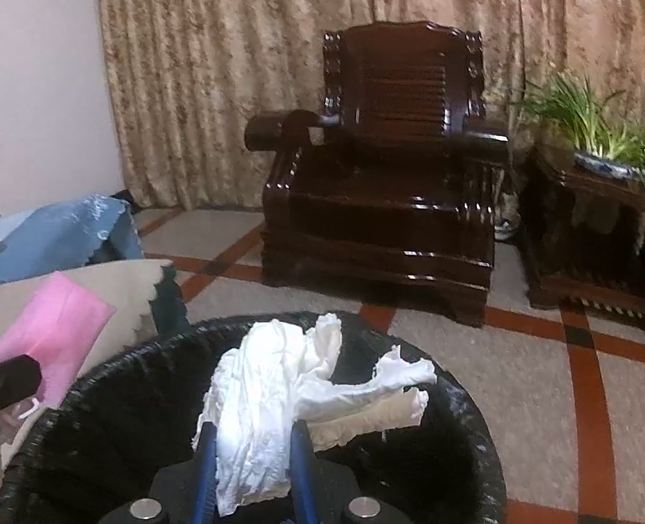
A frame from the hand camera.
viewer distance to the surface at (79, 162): 2.14 metres
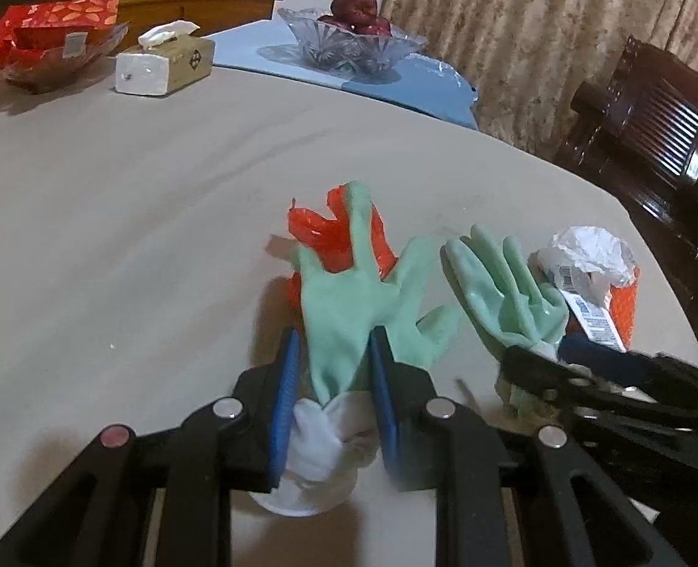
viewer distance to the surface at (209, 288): 0.20 metres
